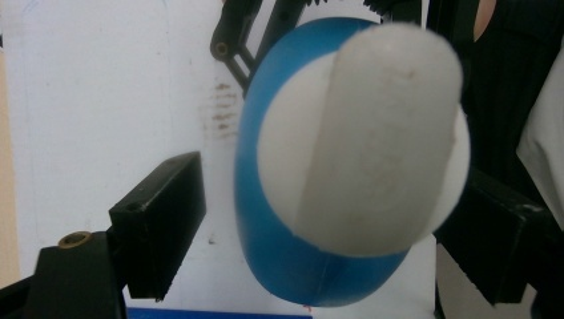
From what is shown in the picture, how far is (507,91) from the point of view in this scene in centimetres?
40.6

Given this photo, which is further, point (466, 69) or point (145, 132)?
point (145, 132)

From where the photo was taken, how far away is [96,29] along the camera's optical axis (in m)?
0.34

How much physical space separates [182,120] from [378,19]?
24.6 cm

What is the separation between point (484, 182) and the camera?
3.10 inches

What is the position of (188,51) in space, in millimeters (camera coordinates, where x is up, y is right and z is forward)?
(125, -108, 330)

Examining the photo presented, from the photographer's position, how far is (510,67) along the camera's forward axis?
40.0 cm

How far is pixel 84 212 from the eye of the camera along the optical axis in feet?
1.14

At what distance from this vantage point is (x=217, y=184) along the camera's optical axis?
33.5 cm

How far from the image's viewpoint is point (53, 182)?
34.9 centimetres

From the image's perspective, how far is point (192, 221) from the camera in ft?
0.31

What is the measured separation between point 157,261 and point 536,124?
0.49m

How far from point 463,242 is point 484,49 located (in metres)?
0.44

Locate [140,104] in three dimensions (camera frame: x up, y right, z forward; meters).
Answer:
(0.065, -0.166, 0.336)

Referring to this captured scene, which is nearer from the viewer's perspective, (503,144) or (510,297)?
(510,297)

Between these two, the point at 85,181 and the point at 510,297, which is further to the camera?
the point at 85,181
